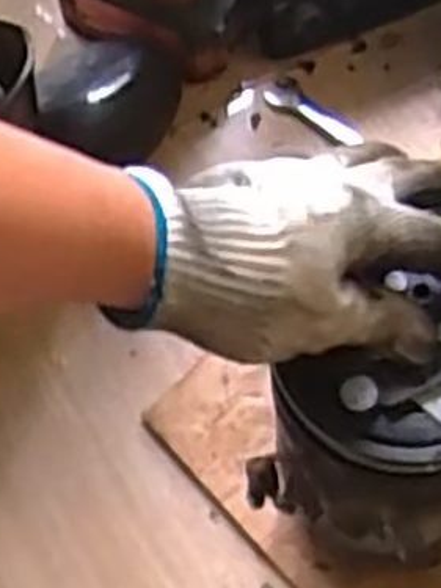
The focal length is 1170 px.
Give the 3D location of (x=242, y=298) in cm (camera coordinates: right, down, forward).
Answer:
(0.8, 0.1, 44.2)

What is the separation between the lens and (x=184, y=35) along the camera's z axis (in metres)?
0.776

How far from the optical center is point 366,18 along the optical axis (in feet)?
2.722

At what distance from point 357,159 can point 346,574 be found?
0.842 feet

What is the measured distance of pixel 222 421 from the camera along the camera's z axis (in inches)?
27.71

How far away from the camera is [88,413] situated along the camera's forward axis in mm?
714

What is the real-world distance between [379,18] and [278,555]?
39.2 cm

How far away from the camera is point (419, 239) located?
0.472m

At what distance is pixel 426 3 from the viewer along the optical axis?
84.3 centimetres

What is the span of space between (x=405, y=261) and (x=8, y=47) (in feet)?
0.919

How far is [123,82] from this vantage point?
782mm

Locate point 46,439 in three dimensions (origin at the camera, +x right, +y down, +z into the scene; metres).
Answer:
(-0.102, 0.084, 0.707)

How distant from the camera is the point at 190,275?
1.416 ft

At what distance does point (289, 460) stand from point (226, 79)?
34.0 cm

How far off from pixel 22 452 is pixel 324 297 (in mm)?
311

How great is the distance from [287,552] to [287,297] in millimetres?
262

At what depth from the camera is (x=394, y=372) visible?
0.492 meters

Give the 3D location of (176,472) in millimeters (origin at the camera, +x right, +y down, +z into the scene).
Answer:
(-25, 102, 697)
